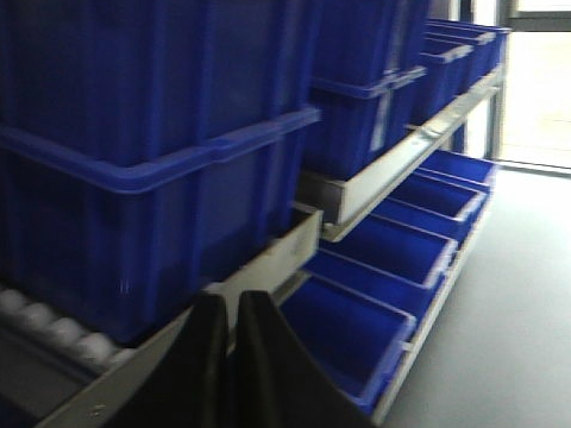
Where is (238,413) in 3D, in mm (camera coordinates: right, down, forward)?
(-8, 35, 105)

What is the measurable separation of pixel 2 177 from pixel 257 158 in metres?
0.257

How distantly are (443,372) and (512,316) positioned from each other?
354 mm

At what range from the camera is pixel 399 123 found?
41.12 inches

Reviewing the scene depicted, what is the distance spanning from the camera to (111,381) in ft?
1.762

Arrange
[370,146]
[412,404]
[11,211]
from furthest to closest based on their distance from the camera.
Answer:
1. [412,404]
2. [370,146]
3. [11,211]

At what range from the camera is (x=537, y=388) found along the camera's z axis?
5.303 feet

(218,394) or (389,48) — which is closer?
(218,394)

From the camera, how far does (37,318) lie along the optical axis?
0.580 m

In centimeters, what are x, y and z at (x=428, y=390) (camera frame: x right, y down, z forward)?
(35.8, 44.5, 154.9)

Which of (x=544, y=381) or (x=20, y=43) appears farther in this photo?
(x=544, y=381)

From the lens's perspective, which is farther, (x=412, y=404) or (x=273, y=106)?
(x=412, y=404)

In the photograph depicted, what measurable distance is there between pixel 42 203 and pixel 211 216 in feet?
0.533

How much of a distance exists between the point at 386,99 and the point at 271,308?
84.8cm

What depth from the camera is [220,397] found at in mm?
88

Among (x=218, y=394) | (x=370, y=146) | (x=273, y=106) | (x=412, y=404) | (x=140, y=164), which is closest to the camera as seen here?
(x=218, y=394)

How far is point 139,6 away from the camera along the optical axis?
0.421 m

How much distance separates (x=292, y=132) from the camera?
68.1 cm

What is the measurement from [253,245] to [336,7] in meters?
0.394

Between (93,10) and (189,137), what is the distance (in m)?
0.124

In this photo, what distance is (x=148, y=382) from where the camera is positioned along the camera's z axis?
82mm

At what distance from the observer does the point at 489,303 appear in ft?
6.317

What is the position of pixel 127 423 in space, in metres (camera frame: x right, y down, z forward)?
(-0.019, 0.025, 0.071)
